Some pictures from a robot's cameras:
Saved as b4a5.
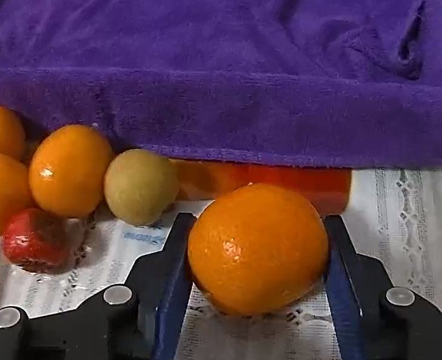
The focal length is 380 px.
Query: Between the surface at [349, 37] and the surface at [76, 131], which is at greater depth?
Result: surface at [349, 37]
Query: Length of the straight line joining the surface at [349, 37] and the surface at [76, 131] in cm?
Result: 14.0
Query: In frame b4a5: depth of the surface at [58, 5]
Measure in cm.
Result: 23.0
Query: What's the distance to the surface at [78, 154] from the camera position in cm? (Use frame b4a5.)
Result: 13.0
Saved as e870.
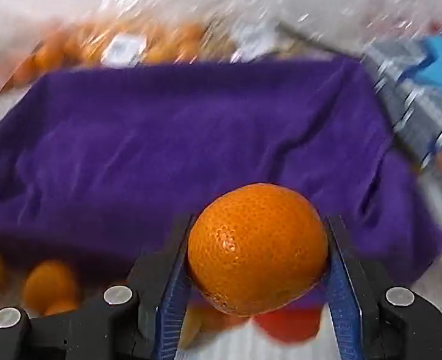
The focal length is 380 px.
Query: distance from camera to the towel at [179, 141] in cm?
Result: 31.2
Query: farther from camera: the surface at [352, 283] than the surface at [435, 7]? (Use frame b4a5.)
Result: No.
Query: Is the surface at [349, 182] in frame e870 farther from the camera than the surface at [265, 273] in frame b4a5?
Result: Yes.
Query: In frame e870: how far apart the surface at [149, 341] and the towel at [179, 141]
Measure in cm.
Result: 24.8
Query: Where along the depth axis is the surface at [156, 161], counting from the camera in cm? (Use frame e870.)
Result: 29.8
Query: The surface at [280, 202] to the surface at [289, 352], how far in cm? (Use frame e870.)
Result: 12.3
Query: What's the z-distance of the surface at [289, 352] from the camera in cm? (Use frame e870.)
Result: 18.4
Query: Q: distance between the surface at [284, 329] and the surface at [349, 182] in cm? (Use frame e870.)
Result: 10.6
